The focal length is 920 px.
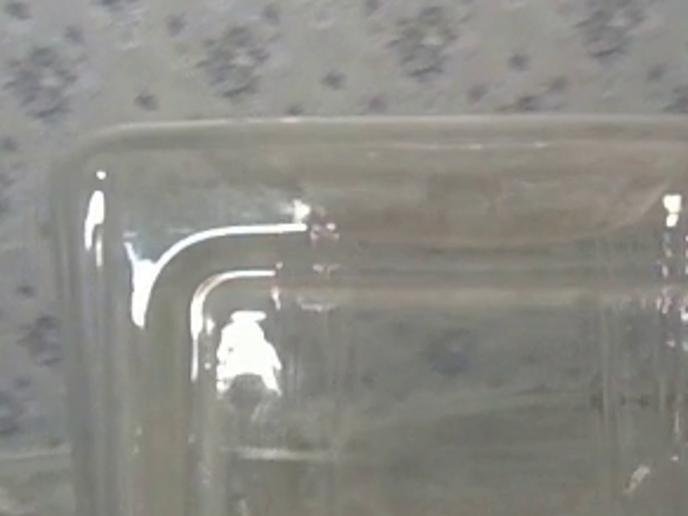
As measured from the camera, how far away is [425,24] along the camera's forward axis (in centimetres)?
55.6

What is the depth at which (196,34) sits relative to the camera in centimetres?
56.1

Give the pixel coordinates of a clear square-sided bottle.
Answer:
(465,503)

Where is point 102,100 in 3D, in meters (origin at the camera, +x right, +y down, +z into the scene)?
(-0.146, -0.097, 0.585)

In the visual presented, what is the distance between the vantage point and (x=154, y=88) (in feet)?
1.906

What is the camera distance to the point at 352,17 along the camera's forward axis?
0.554m

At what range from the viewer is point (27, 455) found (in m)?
0.743

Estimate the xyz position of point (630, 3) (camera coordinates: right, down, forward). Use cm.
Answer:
(17.5, -15.6, 54.7)

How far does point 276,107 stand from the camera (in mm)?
587

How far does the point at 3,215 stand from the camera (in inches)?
24.85

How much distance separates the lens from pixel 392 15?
55.3cm
